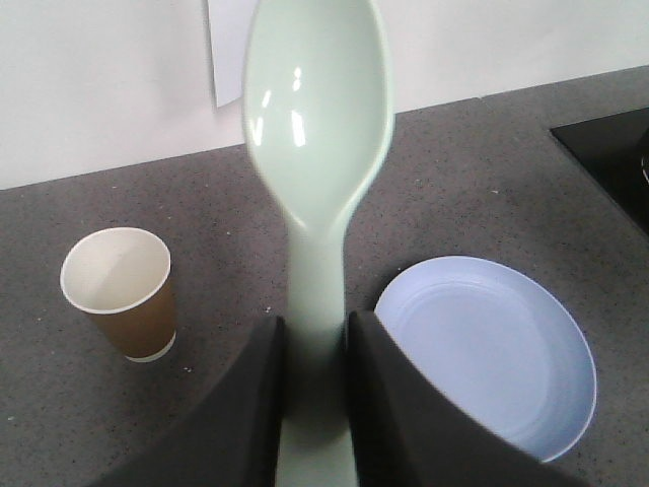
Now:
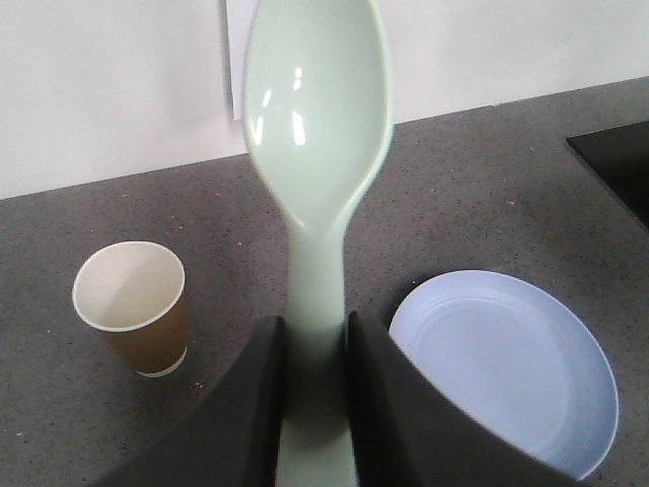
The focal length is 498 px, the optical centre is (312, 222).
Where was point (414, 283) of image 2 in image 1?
[399, 269]
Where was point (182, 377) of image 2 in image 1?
[170, 362]
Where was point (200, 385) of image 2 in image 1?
[188, 369]
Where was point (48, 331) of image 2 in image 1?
[38, 319]
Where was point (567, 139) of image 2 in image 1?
[551, 129]
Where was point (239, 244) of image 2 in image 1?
[228, 233]
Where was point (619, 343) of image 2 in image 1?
[599, 326]
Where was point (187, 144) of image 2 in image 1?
[175, 136]
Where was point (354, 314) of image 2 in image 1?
on the gripper
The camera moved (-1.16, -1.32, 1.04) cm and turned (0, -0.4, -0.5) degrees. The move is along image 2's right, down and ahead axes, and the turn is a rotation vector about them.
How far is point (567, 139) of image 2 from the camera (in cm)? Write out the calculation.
Match in image 1: (551, 129)
Lens distortion: small
With the camera's turn undone = (551, 129) rotated by (0, 0.4, 0.5) degrees = (556, 131)
Parallax in x = 556 - 567 = -11 px
Pixels from centre = 556 - 312 = 244 px
Depth = (focal length * move right - pixels from centre * move ahead) / parallax = (498 * (-1.16) - 244 * 1.04) / (-11) = (-577.68 - 253.76) / (-11) = -831.44 / (-11) = 75.6 cm
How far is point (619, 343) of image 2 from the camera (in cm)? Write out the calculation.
Match in image 1: (599, 326)
Lens distortion: small
With the camera's turn undone = (599, 326) rotated by (0, 0.4, 0.5) degrees = (603, 329)
Parallax in x = 603 - 619 = -16 px
Pixels from centre = 603 - 312 = 291 px
Depth = (focal length * move right - pixels from centre * move ahead) / parallax = (498 * (-1.16) - 291 * 1.04) / (-16) = (-577.68 - 302.64) / (-16) = -880.32 / (-16) = 55.0 cm
